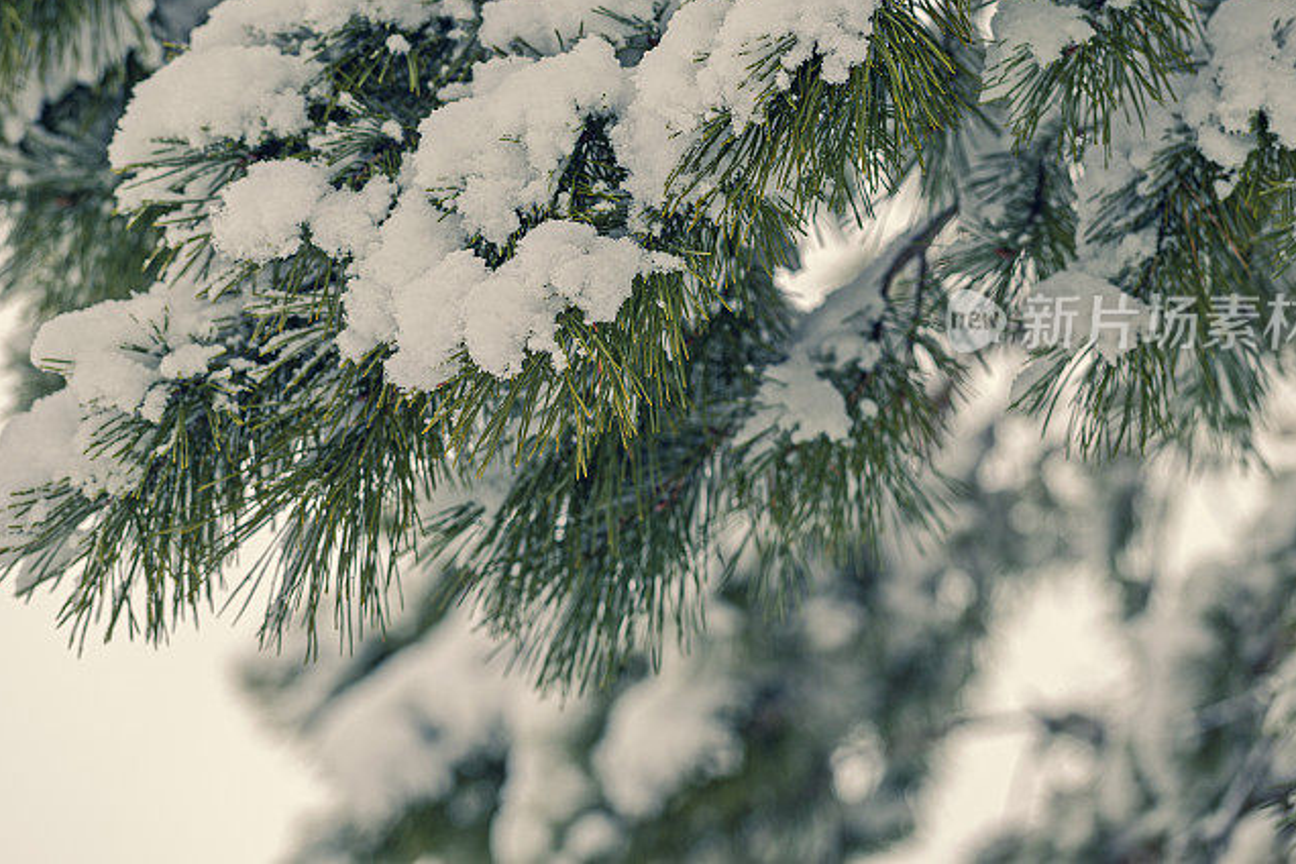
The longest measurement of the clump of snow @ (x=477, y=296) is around 150 mm.
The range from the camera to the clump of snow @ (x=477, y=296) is 544 mm.
